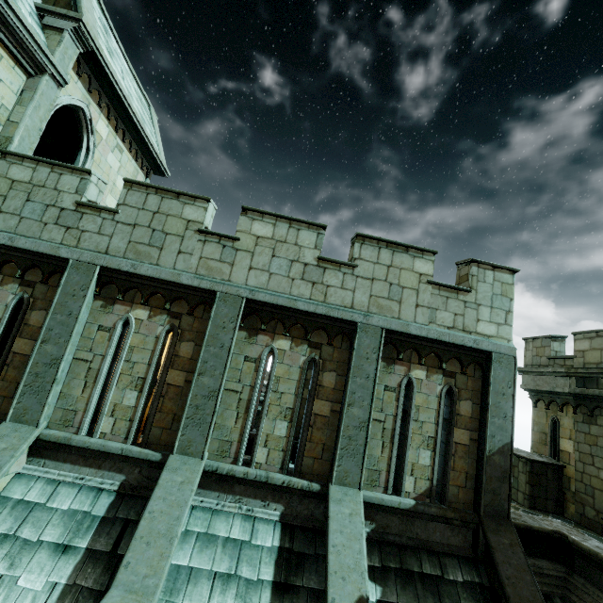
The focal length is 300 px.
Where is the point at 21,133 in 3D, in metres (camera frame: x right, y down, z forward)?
(-6.94, -4.16, 7.46)

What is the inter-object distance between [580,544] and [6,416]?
11.7 m

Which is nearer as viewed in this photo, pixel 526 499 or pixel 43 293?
pixel 43 293

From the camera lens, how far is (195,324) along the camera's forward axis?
6699 millimetres

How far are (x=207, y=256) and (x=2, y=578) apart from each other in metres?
6.21

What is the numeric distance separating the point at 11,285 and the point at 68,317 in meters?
1.60

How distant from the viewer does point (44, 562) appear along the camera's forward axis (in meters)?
4.83

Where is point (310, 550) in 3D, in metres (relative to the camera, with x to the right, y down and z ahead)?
(0.17, 4.66, 5.64)

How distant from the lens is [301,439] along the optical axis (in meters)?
6.41

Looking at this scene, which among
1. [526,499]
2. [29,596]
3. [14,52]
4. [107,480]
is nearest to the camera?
[29,596]

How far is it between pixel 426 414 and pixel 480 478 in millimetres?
1633

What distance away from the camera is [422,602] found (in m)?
5.38

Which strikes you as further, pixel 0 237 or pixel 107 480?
pixel 0 237

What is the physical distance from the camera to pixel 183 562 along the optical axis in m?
5.16

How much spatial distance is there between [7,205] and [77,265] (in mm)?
2136

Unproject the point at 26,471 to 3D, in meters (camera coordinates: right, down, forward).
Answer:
(-5.25, 3.25, 5.76)

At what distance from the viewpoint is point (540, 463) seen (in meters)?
9.89

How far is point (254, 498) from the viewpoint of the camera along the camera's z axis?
19.9 feet

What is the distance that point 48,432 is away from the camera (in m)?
5.85

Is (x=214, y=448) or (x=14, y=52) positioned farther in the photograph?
(x=14, y=52)

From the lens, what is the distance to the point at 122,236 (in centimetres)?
674

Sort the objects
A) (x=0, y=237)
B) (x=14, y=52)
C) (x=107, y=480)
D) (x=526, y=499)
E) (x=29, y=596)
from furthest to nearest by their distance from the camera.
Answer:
(x=526, y=499) > (x=14, y=52) > (x=0, y=237) > (x=107, y=480) > (x=29, y=596)

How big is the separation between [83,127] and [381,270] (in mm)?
10771
